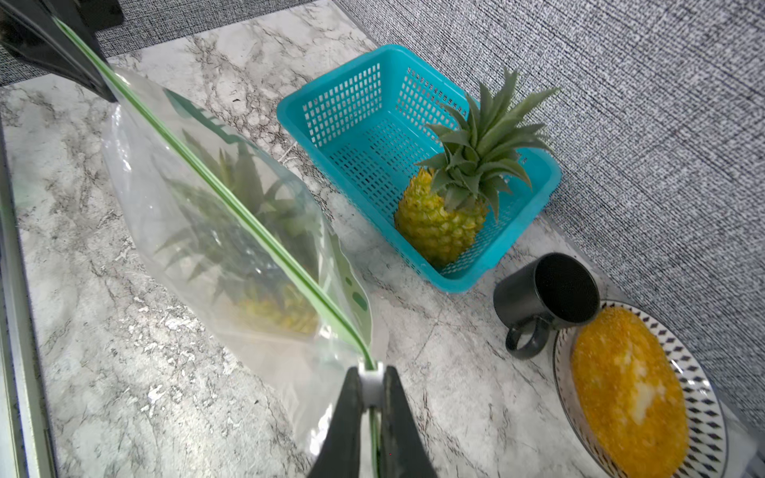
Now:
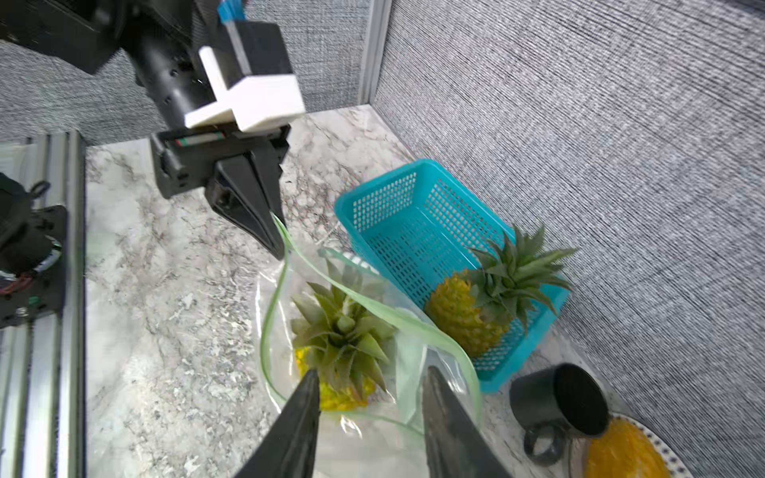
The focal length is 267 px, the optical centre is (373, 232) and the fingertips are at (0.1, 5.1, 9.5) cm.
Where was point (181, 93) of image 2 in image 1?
out of view
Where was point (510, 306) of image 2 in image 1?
[473, 183]
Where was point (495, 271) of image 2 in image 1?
[449, 138]
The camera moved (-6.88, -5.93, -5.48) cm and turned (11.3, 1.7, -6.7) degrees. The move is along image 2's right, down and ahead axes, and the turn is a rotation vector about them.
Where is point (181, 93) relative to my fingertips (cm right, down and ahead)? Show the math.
Same point in image 1: out of view, so can't triangulate
Estimated depth ≈ 20.5 cm
Right of the camera ≈ -14.7 cm
Down from the camera ≈ -9.9 cm
Offset = (right, down, depth) − fingertips = (-14.7, -9.9, 20.5) − (0.1, 5.1, 9.5) = (-14.8, -15.0, 11.0) cm
Between the fingers? no
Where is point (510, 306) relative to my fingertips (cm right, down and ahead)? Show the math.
Same point in image 1: (473, 183)
Lens distortion: small, but non-square pixels can throw off triangulation
Estimated depth ≈ 29.5 cm
Right of the camera ≈ 15.2 cm
Down from the camera ≈ 7.6 cm
Offset = (right, down, depth) − fingertips = (15.2, 7.6, 29.5) − (0.1, 5.1, 9.5) = (15.1, 2.5, 20.0) cm
Between the fingers? no
